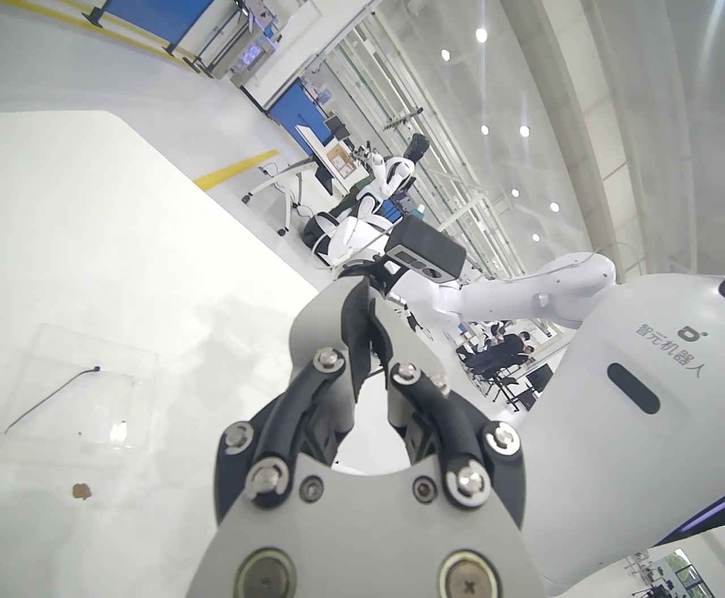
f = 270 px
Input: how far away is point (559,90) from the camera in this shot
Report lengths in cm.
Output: Roughly 366.5cm.
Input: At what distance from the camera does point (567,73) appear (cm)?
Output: Roughly 322.9cm.
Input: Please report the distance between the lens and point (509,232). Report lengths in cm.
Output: Roughly 592.4cm.
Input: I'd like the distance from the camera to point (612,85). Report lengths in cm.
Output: Roughly 314.6cm.
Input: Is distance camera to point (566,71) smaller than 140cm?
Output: No.
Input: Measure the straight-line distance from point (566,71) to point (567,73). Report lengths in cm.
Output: Roughly 3.9cm.
